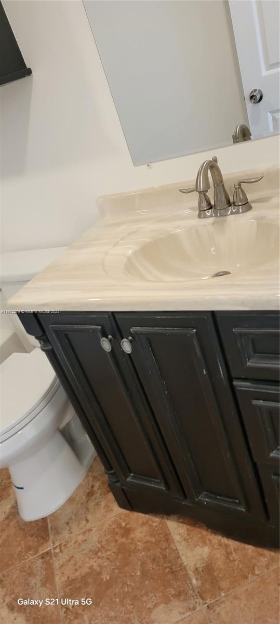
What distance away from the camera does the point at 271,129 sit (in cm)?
109

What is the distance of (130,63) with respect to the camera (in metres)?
1.17

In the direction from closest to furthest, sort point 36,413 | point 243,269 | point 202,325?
point 202,325, point 243,269, point 36,413

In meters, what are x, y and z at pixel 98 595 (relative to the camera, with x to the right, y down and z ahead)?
(-0.13, 0.85, 1.24)

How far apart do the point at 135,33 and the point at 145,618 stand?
162cm

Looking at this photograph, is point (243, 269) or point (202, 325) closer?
point (202, 325)

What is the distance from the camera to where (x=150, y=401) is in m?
1.05

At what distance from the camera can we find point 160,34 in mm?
1089

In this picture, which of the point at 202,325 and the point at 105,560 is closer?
the point at 202,325

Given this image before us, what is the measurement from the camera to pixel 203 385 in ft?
3.04

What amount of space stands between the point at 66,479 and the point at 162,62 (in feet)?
4.62

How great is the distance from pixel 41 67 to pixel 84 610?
1645 millimetres

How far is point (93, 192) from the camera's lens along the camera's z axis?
143cm

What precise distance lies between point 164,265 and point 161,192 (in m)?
0.31

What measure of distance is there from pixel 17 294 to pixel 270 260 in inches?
24.4

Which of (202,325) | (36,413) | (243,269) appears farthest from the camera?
(36,413)

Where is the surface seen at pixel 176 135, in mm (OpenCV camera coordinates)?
(108, -513, 1202)

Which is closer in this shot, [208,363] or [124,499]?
[208,363]

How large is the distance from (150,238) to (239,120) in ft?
1.30

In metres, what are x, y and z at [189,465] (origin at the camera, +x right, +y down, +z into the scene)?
(0.14, 0.42, 1.12)

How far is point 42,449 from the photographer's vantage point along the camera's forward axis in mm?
1459

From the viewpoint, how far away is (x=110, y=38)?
1.17 m

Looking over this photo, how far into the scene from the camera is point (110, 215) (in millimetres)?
1396
